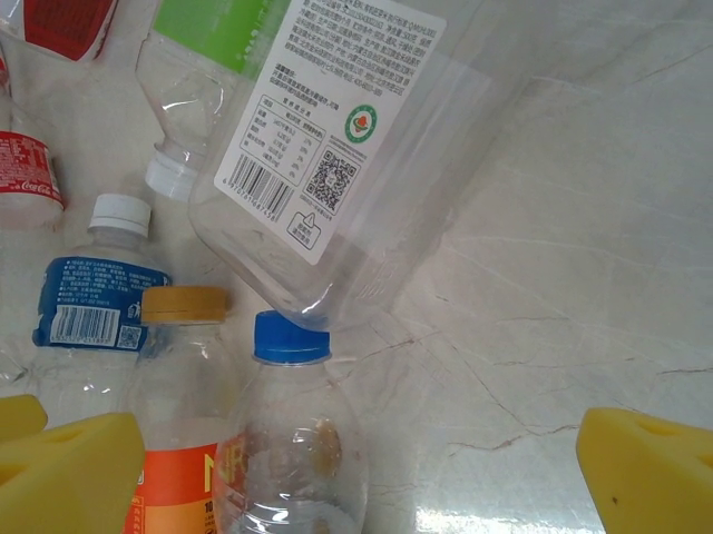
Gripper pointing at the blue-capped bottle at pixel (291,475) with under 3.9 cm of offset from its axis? No
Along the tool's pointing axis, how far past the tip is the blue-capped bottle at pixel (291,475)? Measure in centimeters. 5 cm
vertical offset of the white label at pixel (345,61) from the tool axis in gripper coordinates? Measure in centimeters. Up by 7 cm
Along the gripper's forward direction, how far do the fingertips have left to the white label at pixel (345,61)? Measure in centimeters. 9 cm
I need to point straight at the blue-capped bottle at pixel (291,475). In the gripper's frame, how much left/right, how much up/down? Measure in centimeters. Left by 3 cm, then down by 8 cm
